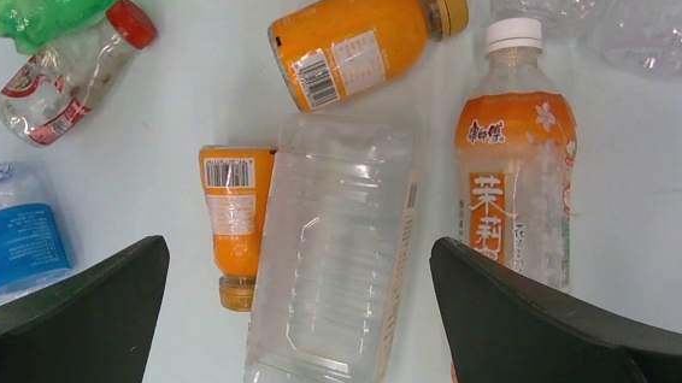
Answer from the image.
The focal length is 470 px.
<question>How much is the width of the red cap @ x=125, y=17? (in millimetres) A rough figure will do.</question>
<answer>Around 26mm.</answer>
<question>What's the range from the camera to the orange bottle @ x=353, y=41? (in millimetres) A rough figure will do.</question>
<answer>Around 272mm.</answer>
